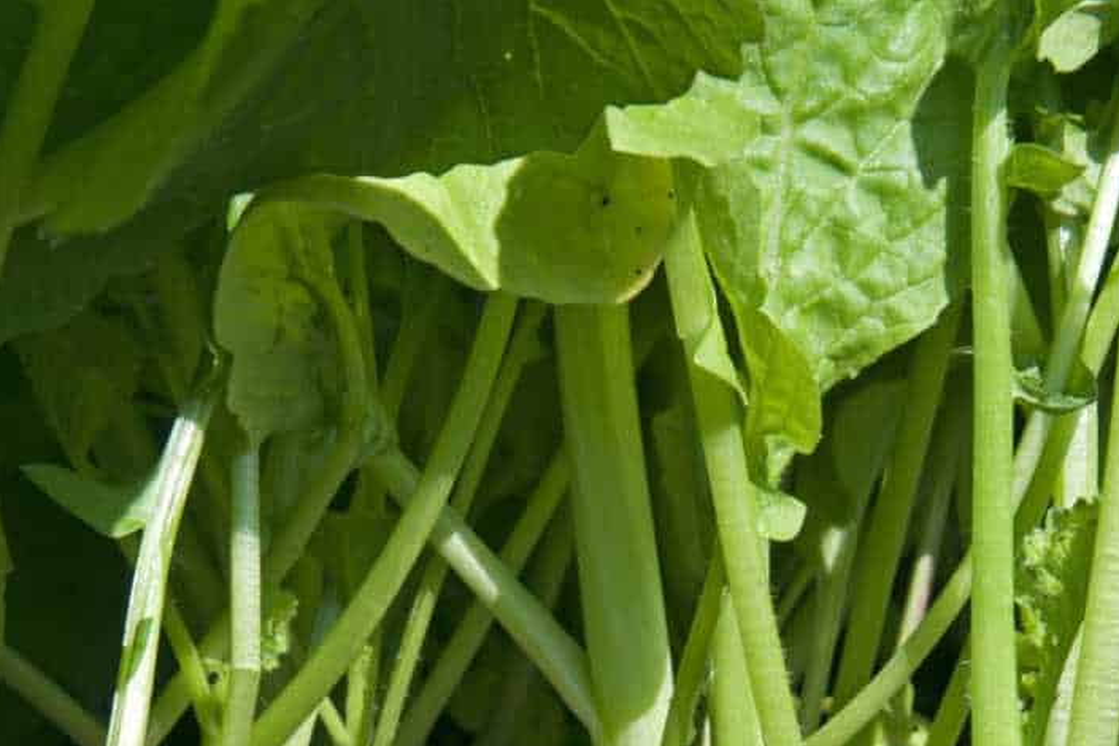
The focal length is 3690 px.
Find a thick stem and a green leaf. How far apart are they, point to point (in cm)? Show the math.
Thick stem: pixel (992, 603), depth ≈ 39.7 cm
Green leaf: pixel (526, 221), depth ≈ 38.6 cm
Difference in the image plane ≈ 6.4 cm
Depth difference = 39.7 - 38.6 = 1.1 cm
Total distance = √(difference in the image plane² + depth difference²) = √(6.4² + 1.1²) = 6.5 cm
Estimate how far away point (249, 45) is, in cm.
36.9
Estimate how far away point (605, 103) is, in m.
0.383
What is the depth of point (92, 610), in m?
0.465
